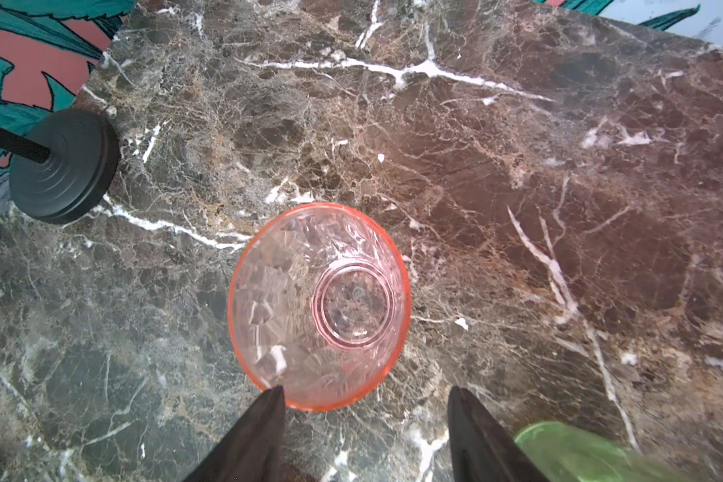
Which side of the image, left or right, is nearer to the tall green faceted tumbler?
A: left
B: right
B: right
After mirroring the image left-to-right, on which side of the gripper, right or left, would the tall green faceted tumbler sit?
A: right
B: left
B: left
